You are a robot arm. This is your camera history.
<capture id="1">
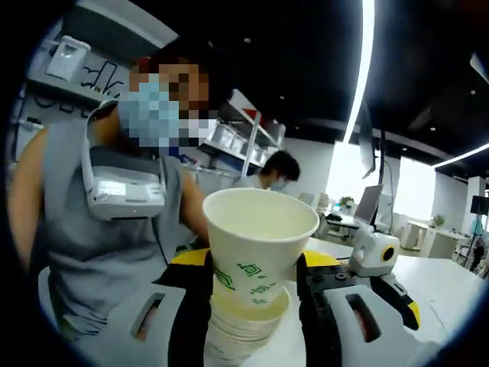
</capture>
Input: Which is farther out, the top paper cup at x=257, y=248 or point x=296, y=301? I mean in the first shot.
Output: point x=296, y=301
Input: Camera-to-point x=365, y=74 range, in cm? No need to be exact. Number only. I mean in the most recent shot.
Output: 133
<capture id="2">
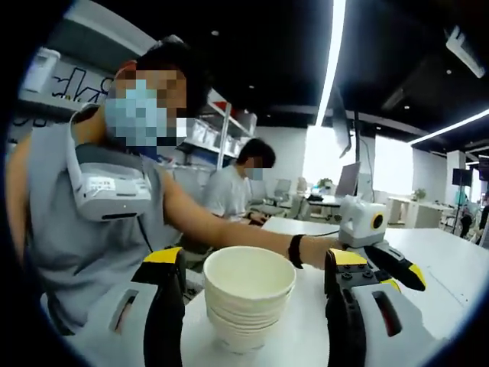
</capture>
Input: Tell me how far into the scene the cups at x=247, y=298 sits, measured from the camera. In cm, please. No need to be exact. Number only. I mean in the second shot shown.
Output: 8
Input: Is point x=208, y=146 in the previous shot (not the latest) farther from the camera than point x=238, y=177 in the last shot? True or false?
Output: true
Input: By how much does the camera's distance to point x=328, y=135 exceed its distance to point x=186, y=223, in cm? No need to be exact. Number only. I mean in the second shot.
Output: 416
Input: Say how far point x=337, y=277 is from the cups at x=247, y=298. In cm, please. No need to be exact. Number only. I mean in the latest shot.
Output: 6
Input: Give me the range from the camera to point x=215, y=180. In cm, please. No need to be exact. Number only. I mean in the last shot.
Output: 101
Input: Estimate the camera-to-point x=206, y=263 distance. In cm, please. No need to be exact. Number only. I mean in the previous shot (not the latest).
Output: 9
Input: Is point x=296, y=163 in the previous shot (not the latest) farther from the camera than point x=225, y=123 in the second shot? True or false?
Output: false
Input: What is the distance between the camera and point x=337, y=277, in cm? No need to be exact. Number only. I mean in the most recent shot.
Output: 7
